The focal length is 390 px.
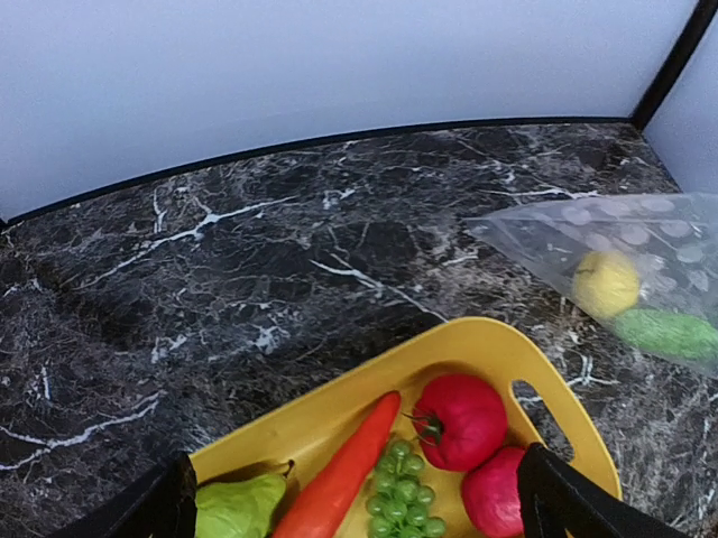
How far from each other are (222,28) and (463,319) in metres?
0.370

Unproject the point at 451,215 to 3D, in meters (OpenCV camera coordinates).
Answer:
(0.119, -0.064, 0.436)

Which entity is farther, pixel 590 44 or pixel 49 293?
pixel 590 44

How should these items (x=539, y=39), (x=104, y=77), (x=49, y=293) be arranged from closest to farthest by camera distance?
(x=104, y=77) → (x=49, y=293) → (x=539, y=39)

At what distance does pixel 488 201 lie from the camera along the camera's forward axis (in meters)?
0.449

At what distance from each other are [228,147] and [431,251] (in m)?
0.300

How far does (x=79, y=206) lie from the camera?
432 millimetres

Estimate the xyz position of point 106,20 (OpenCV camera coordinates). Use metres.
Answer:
(-0.250, -0.256, 0.282)

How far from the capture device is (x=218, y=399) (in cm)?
33.0

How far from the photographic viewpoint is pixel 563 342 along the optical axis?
364 millimetres

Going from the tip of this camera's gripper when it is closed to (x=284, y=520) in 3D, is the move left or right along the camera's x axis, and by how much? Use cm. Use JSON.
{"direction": "left", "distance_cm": 5.3}

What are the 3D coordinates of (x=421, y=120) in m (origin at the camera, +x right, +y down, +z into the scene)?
(0.105, -0.219, 0.527)

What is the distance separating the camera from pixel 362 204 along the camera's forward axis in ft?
1.438

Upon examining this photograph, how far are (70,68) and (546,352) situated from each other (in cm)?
60.4

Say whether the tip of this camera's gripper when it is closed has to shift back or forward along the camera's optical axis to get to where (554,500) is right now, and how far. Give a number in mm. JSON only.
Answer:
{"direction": "back", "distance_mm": 21}

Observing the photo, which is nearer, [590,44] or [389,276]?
[389,276]

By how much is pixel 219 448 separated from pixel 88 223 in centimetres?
37.4

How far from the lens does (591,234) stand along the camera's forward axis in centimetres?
29.5

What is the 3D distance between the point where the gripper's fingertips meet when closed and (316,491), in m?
0.210

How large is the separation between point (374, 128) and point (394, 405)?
380 mm

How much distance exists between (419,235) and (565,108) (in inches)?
16.04

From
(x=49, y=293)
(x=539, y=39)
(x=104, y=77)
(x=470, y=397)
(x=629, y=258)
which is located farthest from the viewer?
(x=539, y=39)

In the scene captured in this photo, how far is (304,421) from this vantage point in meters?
0.264

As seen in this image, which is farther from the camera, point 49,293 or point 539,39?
point 539,39

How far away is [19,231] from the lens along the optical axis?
413 millimetres

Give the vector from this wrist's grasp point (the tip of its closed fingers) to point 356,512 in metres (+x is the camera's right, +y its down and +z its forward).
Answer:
(0.003, 0.150, 0.188)

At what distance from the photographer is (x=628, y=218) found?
24.6cm
